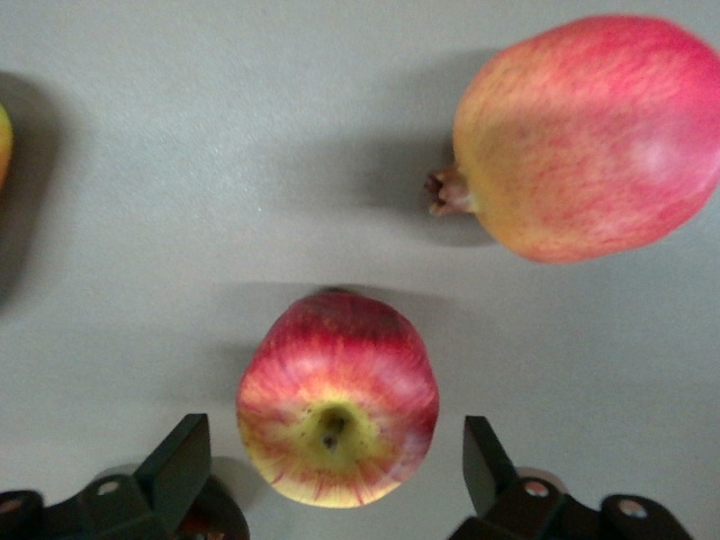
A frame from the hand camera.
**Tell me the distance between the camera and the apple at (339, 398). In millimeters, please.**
Approximately 133 millimetres.

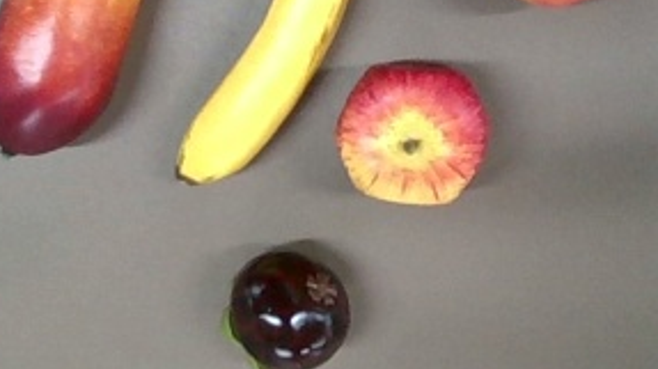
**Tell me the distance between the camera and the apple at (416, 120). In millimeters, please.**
Approximately 391 millimetres.

